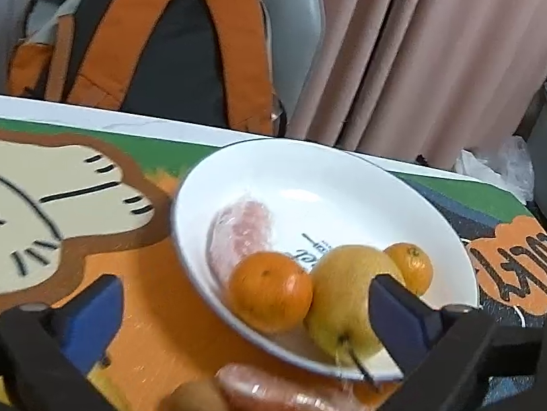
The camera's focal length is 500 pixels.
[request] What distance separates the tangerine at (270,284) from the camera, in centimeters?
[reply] About 23.6 centimeters.
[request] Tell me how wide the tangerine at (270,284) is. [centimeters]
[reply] I'd say 4.2 centimeters.
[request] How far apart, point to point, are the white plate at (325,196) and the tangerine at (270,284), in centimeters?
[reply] About 14.9 centimeters, straight-line.
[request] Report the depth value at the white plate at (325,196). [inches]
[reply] That's 14.7 inches.
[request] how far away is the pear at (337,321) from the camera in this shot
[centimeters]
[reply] I'd estimate 23.0 centimeters.
